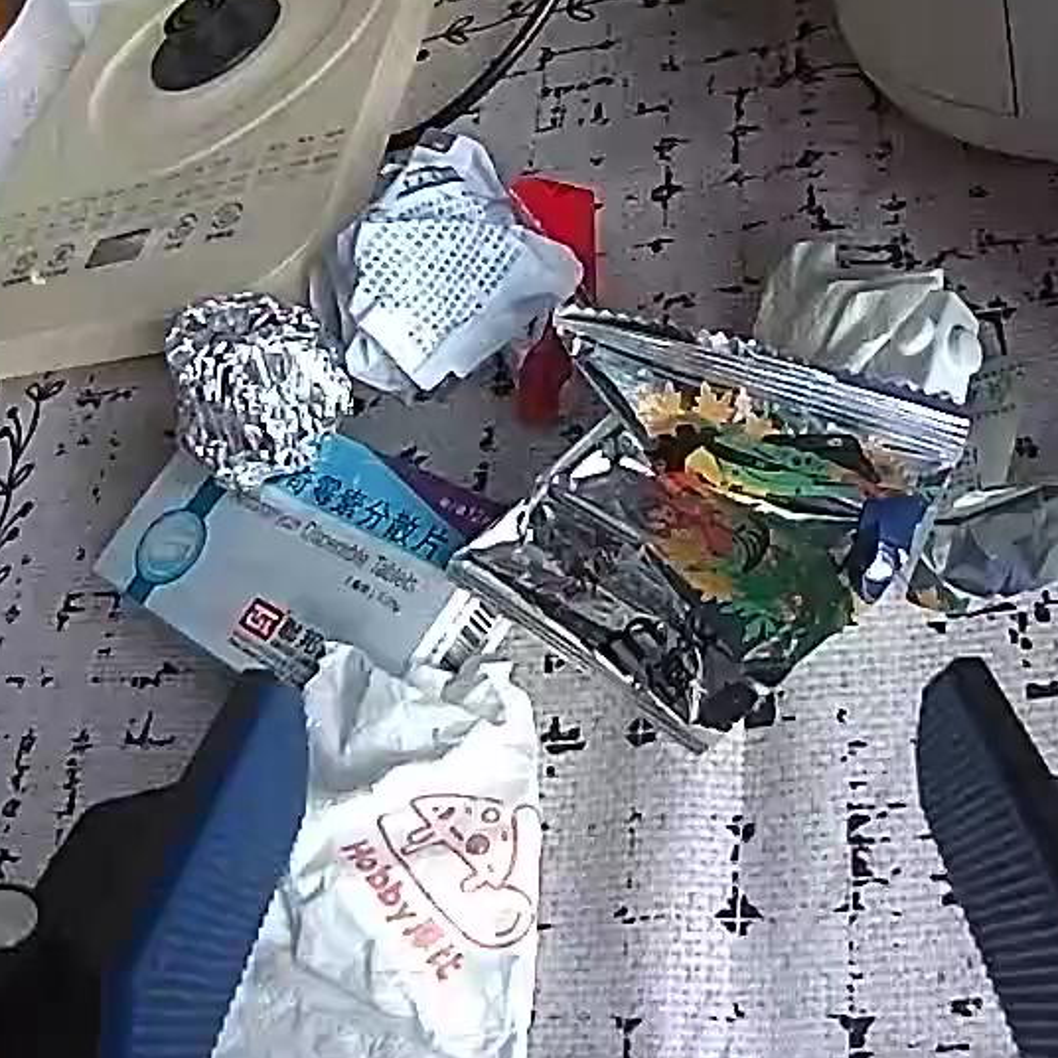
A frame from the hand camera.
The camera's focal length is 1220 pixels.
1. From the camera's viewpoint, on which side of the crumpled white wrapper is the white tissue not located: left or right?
Left.
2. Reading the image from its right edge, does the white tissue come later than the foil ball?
No.
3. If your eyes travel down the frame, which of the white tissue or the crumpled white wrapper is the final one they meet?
The crumpled white wrapper.
